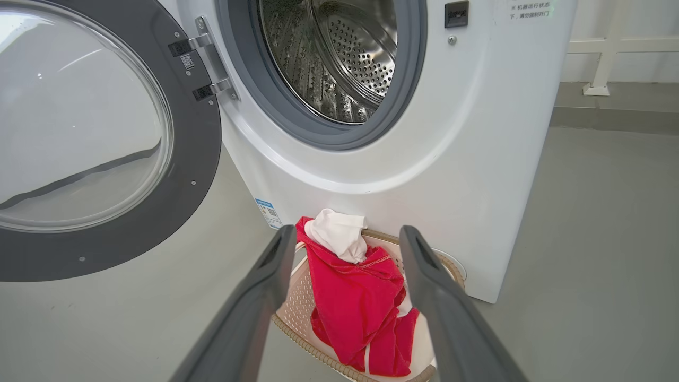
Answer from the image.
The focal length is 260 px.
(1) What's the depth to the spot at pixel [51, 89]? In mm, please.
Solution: 338 mm.
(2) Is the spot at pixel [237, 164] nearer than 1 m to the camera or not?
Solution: Yes.
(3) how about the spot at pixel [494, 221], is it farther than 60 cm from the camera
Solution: No.
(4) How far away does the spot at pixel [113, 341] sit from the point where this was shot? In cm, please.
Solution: 62.9 cm.
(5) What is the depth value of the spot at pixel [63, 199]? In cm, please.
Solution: 37.6 cm.
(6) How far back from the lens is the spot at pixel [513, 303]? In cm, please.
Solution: 49.1 cm.
